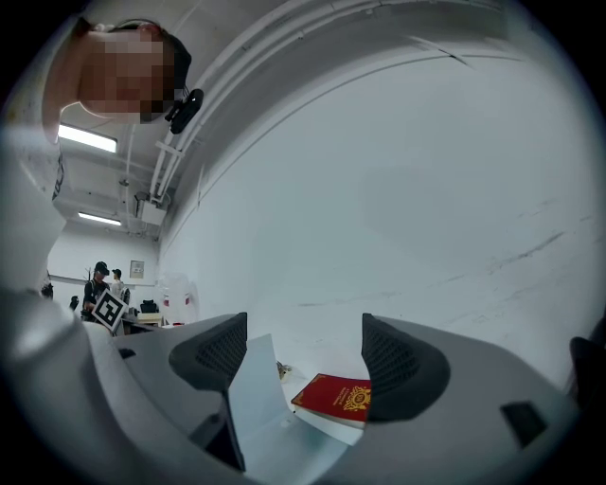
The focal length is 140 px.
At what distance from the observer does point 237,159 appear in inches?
38.60

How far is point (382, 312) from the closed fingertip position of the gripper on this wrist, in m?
0.37

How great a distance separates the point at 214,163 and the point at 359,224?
1.60 metres

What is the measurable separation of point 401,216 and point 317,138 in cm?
51.1

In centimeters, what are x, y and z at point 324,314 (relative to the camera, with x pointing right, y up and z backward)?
(7.2, -23.5, -44.5)

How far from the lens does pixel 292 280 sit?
53.4 cm

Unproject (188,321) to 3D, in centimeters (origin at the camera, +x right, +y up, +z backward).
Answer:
(-102.6, -70.4, -99.0)

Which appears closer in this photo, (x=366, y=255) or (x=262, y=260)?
(x=366, y=255)

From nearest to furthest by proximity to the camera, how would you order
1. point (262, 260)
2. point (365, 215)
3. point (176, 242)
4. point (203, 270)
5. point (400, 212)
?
point (400, 212) < point (365, 215) < point (262, 260) < point (203, 270) < point (176, 242)

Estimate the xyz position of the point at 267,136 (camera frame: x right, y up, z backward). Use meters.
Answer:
(-0.235, 0.713, -0.810)

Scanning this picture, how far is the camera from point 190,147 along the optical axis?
1.59 m

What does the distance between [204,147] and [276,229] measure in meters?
2.23

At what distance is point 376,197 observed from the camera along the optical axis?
0.41m

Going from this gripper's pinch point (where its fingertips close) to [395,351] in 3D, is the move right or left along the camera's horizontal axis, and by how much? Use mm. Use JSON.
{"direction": "right", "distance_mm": 49}

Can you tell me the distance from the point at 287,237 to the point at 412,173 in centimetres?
50.0

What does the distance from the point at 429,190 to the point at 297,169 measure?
1.707ft

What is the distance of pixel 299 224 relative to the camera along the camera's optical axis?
55.5 cm

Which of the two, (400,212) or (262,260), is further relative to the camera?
(262,260)

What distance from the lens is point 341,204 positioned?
47.3cm

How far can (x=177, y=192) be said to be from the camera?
2.17 metres

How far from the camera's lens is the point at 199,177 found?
147.2 centimetres

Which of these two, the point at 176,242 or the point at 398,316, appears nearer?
the point at 398,316

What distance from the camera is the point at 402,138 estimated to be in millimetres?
373

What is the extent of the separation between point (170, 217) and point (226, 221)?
2.66 m

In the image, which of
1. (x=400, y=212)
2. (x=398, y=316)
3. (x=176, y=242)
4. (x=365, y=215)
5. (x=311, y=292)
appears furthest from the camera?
(x=176, y=242)

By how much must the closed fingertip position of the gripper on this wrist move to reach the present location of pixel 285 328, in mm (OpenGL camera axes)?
(-61, -283, -409)

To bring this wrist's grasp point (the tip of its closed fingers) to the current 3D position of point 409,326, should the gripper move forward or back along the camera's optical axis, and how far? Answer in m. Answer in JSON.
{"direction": "back", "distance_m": 0.050}
